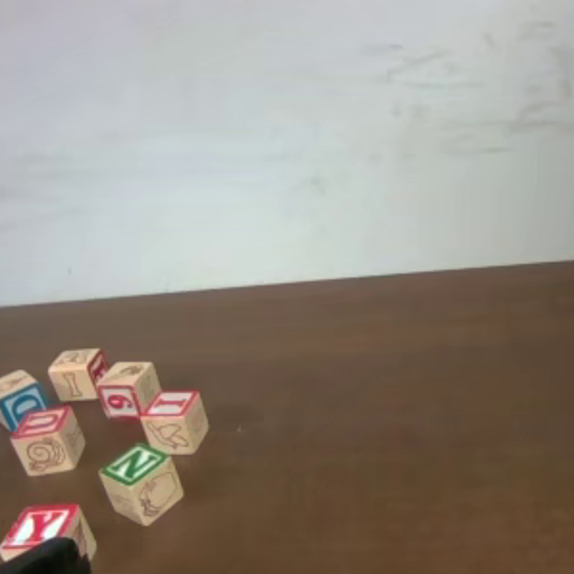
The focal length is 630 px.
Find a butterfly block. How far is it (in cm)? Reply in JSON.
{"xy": [141, 480], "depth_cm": 34.4}
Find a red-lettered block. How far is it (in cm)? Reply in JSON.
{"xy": [47, 521], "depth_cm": 31.9}
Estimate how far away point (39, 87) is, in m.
0.554
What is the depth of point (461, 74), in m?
0.543
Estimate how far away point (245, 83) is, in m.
0.550
